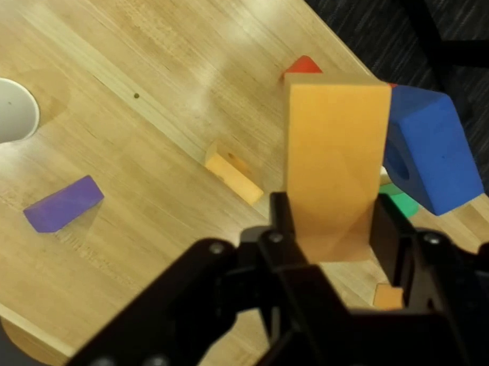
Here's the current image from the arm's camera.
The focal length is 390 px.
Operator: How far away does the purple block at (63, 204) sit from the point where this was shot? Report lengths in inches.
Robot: 19 inches
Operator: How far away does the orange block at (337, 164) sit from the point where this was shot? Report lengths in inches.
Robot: 6 inches
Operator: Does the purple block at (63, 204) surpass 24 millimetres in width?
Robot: Yep
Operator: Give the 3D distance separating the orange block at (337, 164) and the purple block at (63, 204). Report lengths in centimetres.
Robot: 44 centimetres
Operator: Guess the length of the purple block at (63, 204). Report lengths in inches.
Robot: 4 inches
